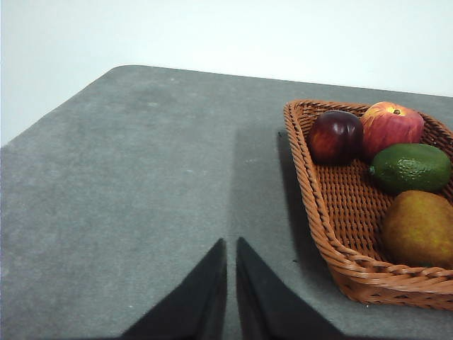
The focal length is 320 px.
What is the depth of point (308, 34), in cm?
66.1
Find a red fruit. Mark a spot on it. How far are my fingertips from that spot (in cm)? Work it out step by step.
Where the fingertips would meet: at (234, 247), depth ≈ 12.3 cm
Red fruit: at (335, 134), depth ≈ 36.3 cm
Ahead = object depth - fingertip depth = 36.3 - 12.3 = 24.0 cm
Right of the fingertips ≈ 11.6 cm
Down from the fingertips ≈ -7.0 cm
Total distance = √(ahead² + right² + down²) = √(24.0² + 11.6² + (-7.0)²) = 27.6 cm
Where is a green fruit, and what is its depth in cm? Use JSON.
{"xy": [405, 166], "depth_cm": 32.5}
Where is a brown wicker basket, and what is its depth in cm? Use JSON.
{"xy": [345, 207], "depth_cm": 32.9}
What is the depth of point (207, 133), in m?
0.47
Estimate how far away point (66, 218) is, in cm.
29.8
